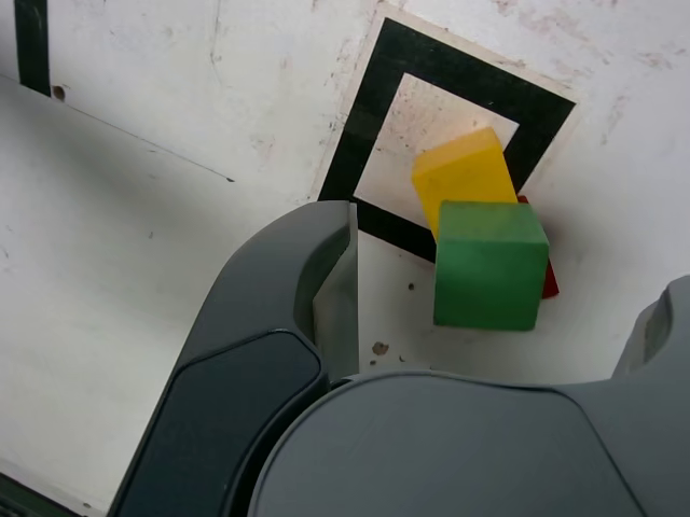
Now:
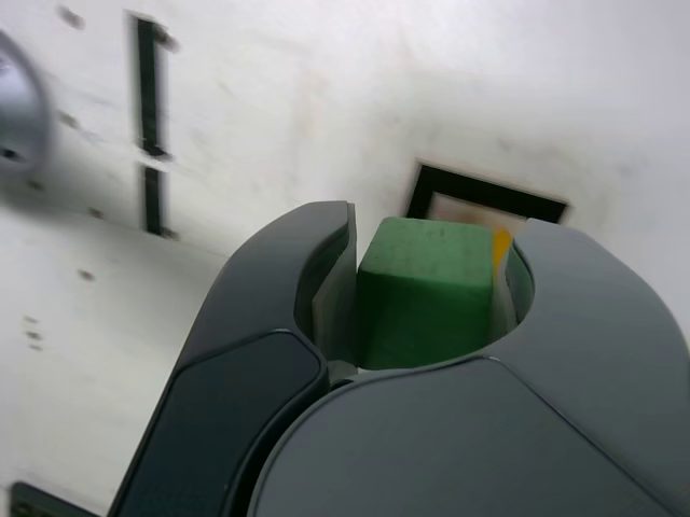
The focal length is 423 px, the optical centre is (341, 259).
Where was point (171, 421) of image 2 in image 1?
on the gripper
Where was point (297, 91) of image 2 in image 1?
out of view
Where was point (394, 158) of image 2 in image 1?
[353, 8]
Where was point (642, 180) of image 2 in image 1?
[674, 76]
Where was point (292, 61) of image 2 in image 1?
out of view
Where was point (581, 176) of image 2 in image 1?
[596, 62]
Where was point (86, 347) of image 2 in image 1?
out of view
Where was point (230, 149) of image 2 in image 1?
out of view
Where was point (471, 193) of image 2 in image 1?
[449, 72]
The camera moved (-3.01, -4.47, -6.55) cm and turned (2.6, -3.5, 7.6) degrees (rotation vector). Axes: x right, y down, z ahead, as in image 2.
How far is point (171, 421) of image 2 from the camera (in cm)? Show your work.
In image 1: it moves with the camera, so can't triangulate
Depth ≈ 6.5 cm
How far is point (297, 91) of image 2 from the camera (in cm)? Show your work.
In image 1: out of view, so can't triangulate
Depth ≈ 25.5 cm
